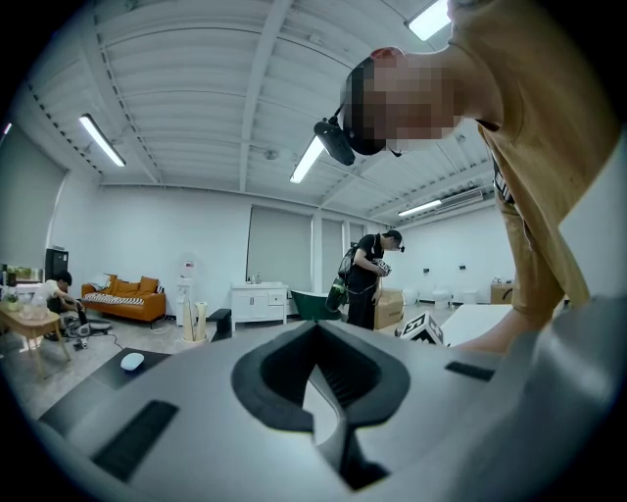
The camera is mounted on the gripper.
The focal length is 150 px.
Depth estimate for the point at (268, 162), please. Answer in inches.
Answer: 84.1 in
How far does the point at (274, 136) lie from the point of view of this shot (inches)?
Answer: 64.3 in
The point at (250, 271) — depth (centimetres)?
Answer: 275.4 cm
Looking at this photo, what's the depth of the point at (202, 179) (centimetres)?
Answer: 227.6 cm
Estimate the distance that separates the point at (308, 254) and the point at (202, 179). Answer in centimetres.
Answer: 270.9 cm
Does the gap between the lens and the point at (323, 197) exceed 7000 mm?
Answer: no
